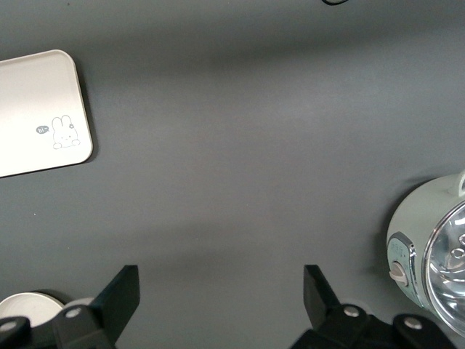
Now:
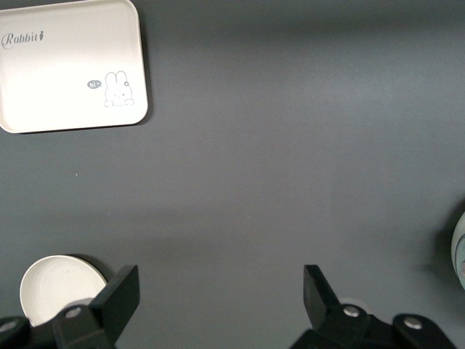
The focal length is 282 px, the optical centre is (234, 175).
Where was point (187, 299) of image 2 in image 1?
[150, 322]
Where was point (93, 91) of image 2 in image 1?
[41, 136]
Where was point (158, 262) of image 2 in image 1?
hidden
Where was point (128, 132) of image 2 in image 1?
[77, 170]
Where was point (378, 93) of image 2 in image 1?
[300, 111]
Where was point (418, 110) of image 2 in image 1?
[339, 123]
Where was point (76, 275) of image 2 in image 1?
[43, 310]
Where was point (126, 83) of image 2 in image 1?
[70, 125]
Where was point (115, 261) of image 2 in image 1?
[78, 292]
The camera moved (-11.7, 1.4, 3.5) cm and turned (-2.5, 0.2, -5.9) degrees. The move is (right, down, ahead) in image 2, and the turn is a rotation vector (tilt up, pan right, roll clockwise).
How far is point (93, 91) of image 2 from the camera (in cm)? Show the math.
In image 1: (41, 136)
Lens distortion: small
Without the rotation = (41, 136) rotated by (2.5, -0.2, 5.9) degrees = (44, 103)
Disparity in x = 44 - 93 = -49 px
Pixels from centre = 44 - 234 = -190 px
Depth = (focal length * move right - pixels from centre * move ahead) / disparity = (282 * (-11.7) - (-190) * 3.5) / (-49) = (-3299.4 - (-665)) / (-49) = -2634.4 / (-49) = 53.8 cm
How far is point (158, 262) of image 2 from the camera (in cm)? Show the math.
In image 1: hidden, so can't triangulate
Estimated depth ≈ 57.2 cm
